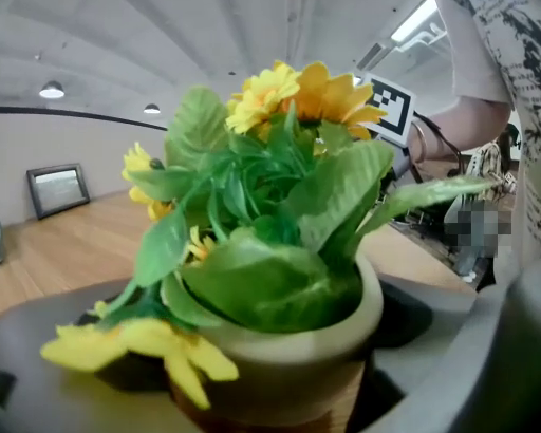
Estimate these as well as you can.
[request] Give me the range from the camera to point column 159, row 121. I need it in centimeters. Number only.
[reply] 411.1
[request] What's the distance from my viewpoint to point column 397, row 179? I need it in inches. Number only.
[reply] 5.9
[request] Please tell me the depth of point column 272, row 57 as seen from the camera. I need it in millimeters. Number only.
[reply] 2859
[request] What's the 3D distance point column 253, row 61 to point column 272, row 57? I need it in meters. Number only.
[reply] 0.589
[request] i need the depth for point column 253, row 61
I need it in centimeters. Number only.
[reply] 309.2
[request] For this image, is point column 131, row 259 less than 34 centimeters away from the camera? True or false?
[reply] true
